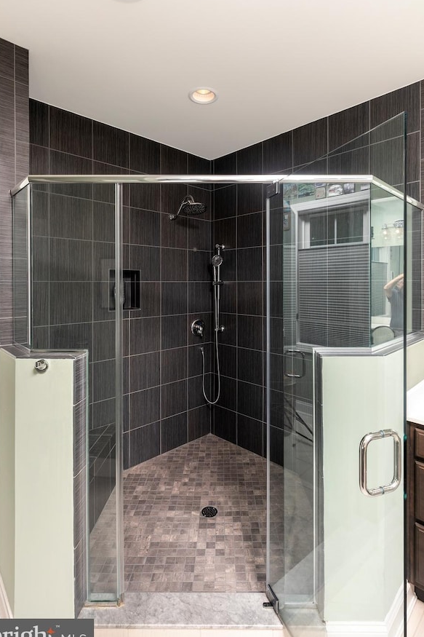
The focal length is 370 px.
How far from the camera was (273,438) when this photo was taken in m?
1.66

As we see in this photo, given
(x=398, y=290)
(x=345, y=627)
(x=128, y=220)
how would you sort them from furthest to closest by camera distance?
(x=128, y=220) → (x=345, y=627) → (x=398, y=290)

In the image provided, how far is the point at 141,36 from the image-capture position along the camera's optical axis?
5.38 feet

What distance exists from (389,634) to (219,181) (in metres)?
1.58

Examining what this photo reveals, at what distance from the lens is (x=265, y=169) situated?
9.48 ft

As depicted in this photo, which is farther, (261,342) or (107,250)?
(261,342)

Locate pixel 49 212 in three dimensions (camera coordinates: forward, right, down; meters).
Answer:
(1.51, -0.67, -0.44)

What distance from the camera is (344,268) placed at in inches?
46.0

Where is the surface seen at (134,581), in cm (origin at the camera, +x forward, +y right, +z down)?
(172, -35, 120)

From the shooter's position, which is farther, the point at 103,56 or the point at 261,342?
the point at 261,342

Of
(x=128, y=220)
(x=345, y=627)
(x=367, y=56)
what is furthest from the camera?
(x=128, y=220)

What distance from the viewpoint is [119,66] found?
1881 millimetres

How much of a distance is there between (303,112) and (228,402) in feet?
7.73

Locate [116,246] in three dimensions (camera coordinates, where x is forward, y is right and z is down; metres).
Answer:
(1.54, -0.41, -0.31)

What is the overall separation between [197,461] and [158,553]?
1060mm

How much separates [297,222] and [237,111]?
1.43m

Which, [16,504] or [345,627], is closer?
[345,627]

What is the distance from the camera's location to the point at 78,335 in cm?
152

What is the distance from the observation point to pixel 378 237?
102cm

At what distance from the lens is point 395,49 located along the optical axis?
173 cm

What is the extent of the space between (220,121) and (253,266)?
3.61ft

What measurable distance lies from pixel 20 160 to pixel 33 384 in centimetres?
108

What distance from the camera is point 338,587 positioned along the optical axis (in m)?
1.23
